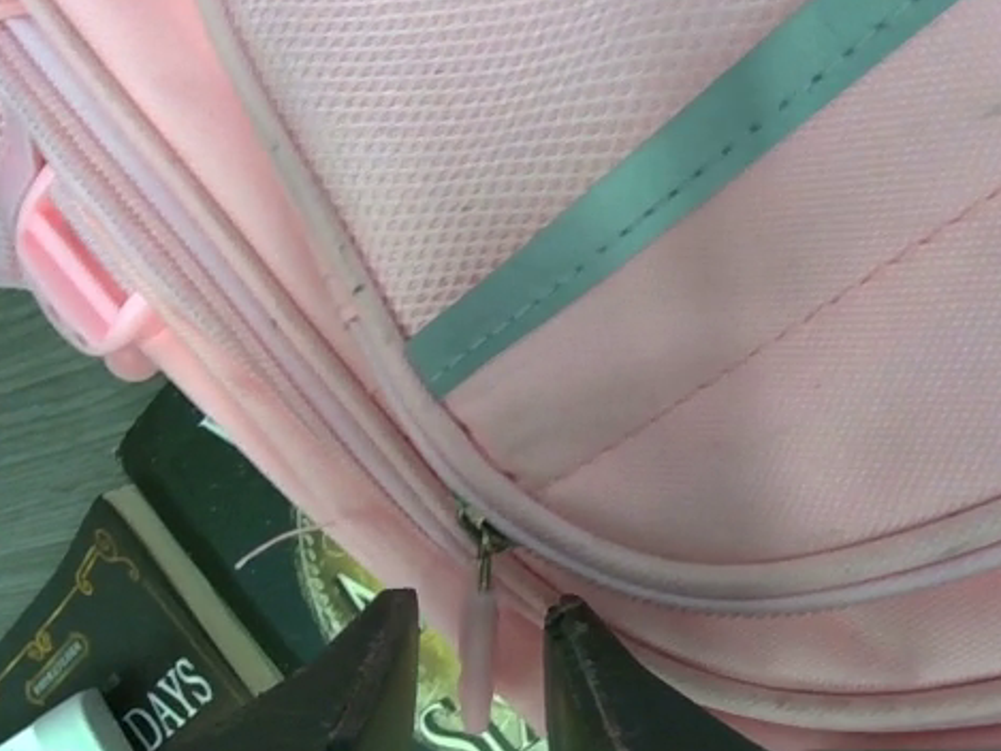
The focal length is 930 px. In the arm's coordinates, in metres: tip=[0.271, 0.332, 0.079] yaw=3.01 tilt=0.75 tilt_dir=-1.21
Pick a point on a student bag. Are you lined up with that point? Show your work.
Student bag: pixel (882, 301)
Spot straight below the gripper: (479, 613)
Error right in the image: about 0.057 m
Error up in the image: about 0.050 m
Image right, in the arm's axes = (cos(yaw), sin(yaw)) = (cos(3.01), sin(3.01)) = (-0.991, 0.131)
Image up, in the arm's axes = (-sin(yaw), cos(yaw)) = (-0.131, -0.991)
Move = error right * image right + error up * image up = 0.057 * (-0.991, 0.131) + 0.050 * (-0.131, -0.991) = (-0.063, -0.042) m
Goal = tip + move = (0.271, 0.332) + (-0.063, -0.042) = (0.208, 0.290) m
Length of the move = sqrt((-0.063)^2 + (-0.042)^2) = 0.076 m
Lined up (within 0.02 m)? 0.076 >= 0.02, so no
